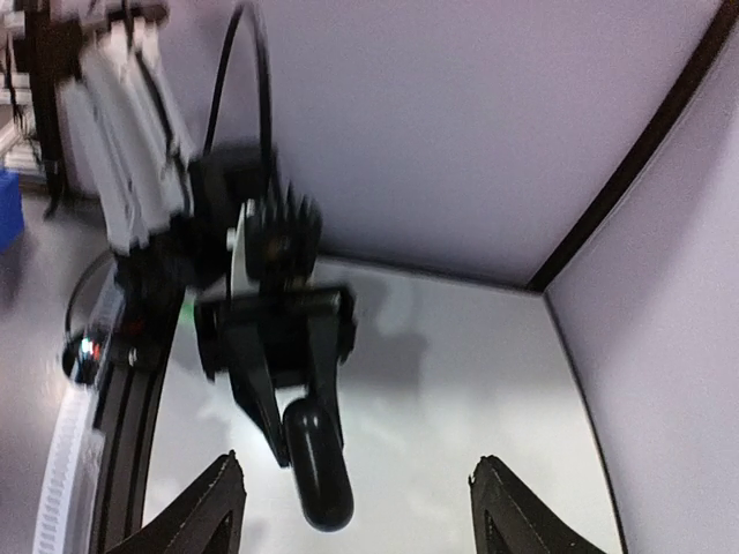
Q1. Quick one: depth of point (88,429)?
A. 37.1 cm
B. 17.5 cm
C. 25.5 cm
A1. A

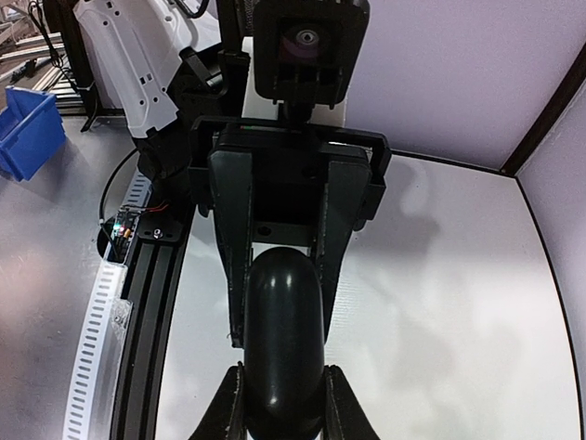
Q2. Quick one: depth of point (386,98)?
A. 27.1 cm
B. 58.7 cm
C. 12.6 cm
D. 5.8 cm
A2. B

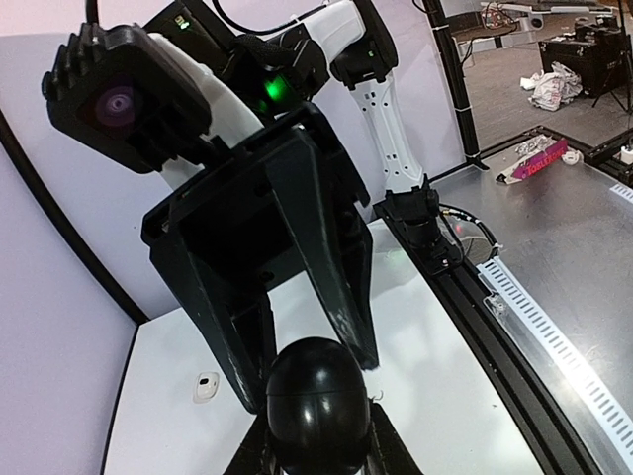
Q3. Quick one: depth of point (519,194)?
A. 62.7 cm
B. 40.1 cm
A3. A

